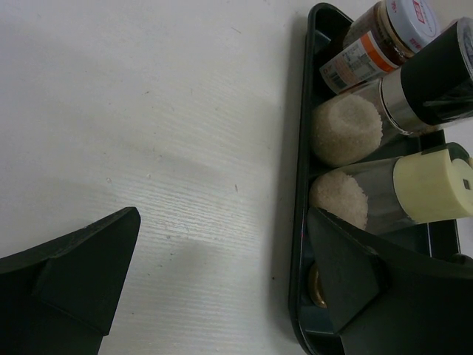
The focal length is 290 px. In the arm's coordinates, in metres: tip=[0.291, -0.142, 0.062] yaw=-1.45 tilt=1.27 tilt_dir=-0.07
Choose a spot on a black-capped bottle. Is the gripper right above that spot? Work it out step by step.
Black-capped bottle: at (437, 78)
Going straight down, the gripper lands at: (184, 228)
Error right in the image ≈ 0.111 m
Error up in the image ≈ 0.085 m
Image right, in the arm's axes = (cos(yaw), sin(yaw)) = (cos(-1.45), sin(-1.45)) = (0.121, -0.993)
Image up, in the arm's axes = (-sin(yaw), cos(yaw)) = (0.993, 0.121)
Move = error right × image right + error up × image up = 0.111 × (0.121, -0.993) + 0.085 × (0.993, 0.121) = (0.098, -0.100) m
New position = tip + move = (0.291, -0.142) + (0.098, -0.100) = (0.389, -0.242) m
Distance to move = √(0.098² + (-0.100)²) = 0.140 m
Lined up (within 0.02 m)? 0.140 ≥ 0.02, so no
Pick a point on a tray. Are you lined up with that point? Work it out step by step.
Tray: at (300, 243)
Going straight down, the gripper lands at: (184, 228)
Error right in the image ≈ 0.082 m
Error up in the image ≈ -0.007 m
Image right, in the arm's axes = (cos(yaw), sin(yaw)) = (cos(-1.45), sin(-1.45)) = (0.121, -0.993)
Image up, in the arm's axes = (-sin(yaw), cos(yaw)) = (0.993, 0.121)
Move = error right × image right + error up × image up = 0.082 × (0.121, -0.993) + (-0.007) × (0.993, 0.121) = (0.003, -0.082) m
New position = tip + move = (0.291, -0.142) + (0.003, -0.082) = (0.294, -0.224) m
Distance to move = √(0.003² + (-0.082)²) = 0.082 m
Lined up (within 0.02 m)? 0.082 ≥ 0.02, so no
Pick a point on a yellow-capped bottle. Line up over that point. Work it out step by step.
Yellow-capped bottle: at (432, 184)
Going straight down, the gripper lands at: (184, 228)
Error right in the image ≈ 0.117 m
Error up in the image ≈ 0.022 m
Image right, in the arm's axes = (cos(yaw), sin(yaw)) = (cos(-1.45), sin(-1.45)) = (0.121, -0.993)
Image up, in the arm's axes = (-sin(yaw), cos(yaw)) = (0.993, 0.121)
Move = error right × image right + error up × image up = 0.117 × (0.121, -0.993) + 0.022 × (0.993, 0.121) = (0.036, -0.114) m
New position = tip + move = (0.291, -0.142) + (0.036, -0.114) = (0.327, -0.256) m
Distance to move = √(0.036² + (-0.114)²) = 0.120 m
Lined up to begin with (within 0.02 m)? 0.120 ≥ 0.02, so no
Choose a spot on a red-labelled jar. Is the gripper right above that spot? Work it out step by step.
Red-labelled jar: at (380, 37)
Going straight down, the gripper lands at: (184, 228)
Error right in the image ≈ 0.135 m
Error up in the image ≈ 0.163 m
Image right, in the arm's axes = (cos(yaw), sin(yaw)) = (cos(-1.45), sin(-1.45)) = (0.121, -0.993)
Image up, in the arm's axes = (-sin(yaw), cos(yaw)) = (0.993, 0.121)
Move = error right × image right + error up × image up = 0.135 × (0.121, -0.993) + 0.163 × (0.993, 0.121) = (0.178, -0.114) m
New position = tip + move = (0.291, -0.142) + (0.178, -0.114) = (0.469, -0.256) m
Distance to move = √(0.178² + (-0.114)²) = 0.211 m
Lined up (within 0.02 m)? 0.211 ≥ 0.02, so no
